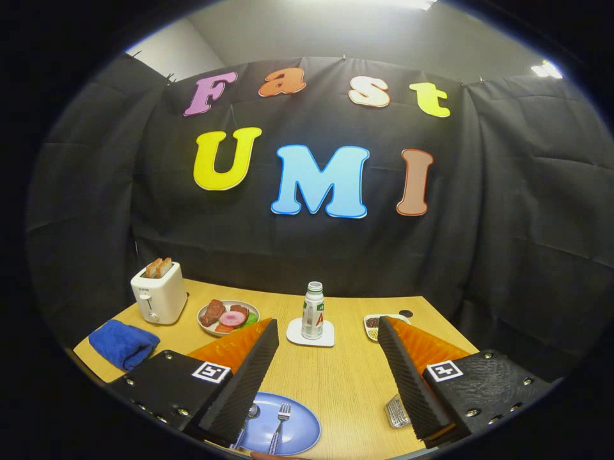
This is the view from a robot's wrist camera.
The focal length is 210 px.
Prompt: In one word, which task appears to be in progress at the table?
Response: Tabletop-manipulation

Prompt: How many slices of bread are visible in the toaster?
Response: There are two slices of bread visible in the toaster.

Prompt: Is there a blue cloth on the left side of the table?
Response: Yes, there is.

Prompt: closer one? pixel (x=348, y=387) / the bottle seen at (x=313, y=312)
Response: Pixel (x=348, y=387).

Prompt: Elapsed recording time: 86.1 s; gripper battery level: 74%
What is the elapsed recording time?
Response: The elapsed recording time is 86.1 s.

